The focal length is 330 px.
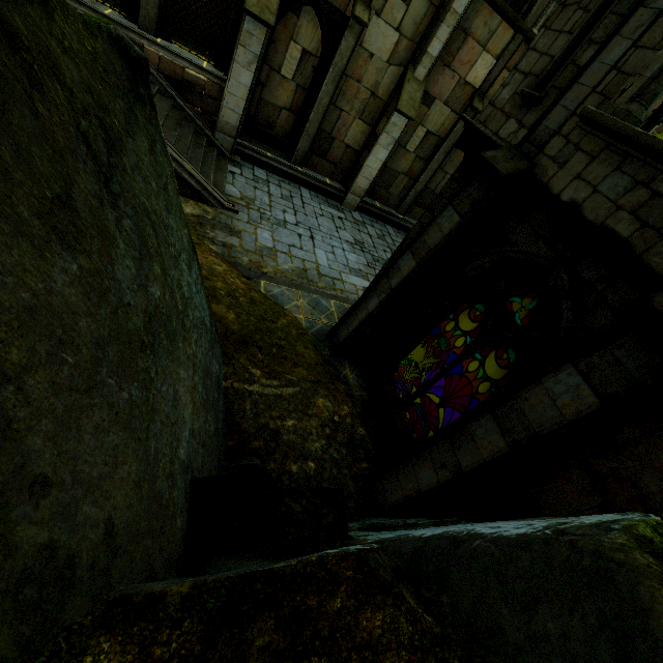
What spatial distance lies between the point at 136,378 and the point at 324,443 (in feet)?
15.2

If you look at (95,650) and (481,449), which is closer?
(95,650)

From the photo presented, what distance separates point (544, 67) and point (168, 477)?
25.7ft

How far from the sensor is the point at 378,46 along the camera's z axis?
40.5 ft

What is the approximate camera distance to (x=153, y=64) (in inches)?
431

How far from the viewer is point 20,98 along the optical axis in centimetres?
114

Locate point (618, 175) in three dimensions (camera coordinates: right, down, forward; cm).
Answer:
(359, -195, 414)

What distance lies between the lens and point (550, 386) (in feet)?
12.5

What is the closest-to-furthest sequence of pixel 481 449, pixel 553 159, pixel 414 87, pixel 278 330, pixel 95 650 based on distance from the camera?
1. pixel 95 650
2. pixel 481 449
3. pixel 553 159
4. pixel 278 330
5. pixel 414 87

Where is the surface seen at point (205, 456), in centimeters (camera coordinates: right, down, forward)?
(-124, 123, 327)

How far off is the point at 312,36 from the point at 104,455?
1522cm

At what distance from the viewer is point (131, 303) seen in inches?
67.6

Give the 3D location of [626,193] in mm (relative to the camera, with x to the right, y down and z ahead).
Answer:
(3588, -1683, 4035)

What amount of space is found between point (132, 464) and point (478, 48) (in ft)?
57.7

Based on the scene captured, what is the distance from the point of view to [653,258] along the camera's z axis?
3.68m

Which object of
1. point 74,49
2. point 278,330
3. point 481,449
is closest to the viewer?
point 74,49

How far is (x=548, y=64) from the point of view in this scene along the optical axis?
5.50 meters

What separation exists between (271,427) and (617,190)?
5866mm

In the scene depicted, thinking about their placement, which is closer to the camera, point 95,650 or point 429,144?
point 95,650

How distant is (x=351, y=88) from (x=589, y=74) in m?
10.7

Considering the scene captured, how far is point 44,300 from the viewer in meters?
1.12

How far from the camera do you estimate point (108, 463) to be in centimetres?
137

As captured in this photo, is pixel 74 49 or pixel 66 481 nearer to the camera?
pixel 66 481
